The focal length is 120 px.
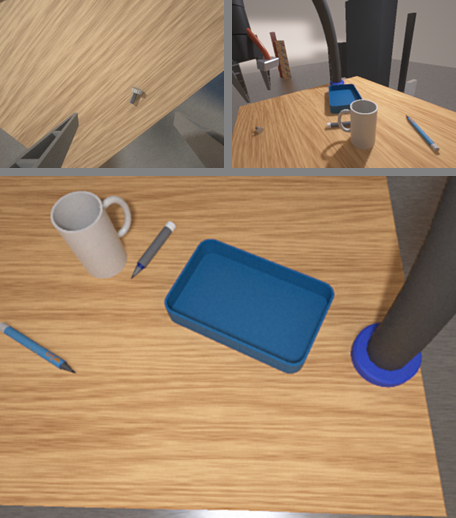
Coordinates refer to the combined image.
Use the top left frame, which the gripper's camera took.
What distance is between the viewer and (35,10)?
18.8 cm

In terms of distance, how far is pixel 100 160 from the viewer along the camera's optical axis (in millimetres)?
255

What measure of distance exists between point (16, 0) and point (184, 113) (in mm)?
1187

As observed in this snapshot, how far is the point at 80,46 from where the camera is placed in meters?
0.199

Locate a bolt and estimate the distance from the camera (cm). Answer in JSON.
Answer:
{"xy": [135, 93], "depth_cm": 20.2}

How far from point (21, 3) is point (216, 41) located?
31.3 cm

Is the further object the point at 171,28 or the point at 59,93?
the point at 59,93

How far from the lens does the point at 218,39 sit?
0.613ft

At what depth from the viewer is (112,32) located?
0.191 m

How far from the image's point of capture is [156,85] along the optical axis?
0.210 m

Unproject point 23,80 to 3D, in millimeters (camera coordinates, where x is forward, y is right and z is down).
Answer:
(218, -161, -7)

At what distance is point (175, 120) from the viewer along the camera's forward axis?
92mm

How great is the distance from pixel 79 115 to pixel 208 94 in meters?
1.116

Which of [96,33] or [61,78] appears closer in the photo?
[96,33]

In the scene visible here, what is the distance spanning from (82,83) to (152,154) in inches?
47.92

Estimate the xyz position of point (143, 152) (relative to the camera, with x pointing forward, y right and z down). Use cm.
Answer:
(112.7, 29.7, 65.3)

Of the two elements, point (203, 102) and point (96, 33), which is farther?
point (203, 102)

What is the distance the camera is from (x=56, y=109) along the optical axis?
9.05 inches
